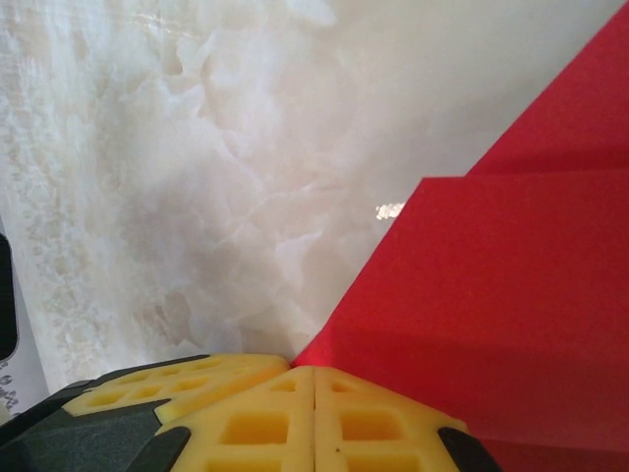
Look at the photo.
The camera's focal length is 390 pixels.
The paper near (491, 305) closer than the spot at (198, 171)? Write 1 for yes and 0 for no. 1
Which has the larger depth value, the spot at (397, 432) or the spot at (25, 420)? spot at (25, 420)
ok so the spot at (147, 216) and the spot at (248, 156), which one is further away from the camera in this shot spot at (147, 216)
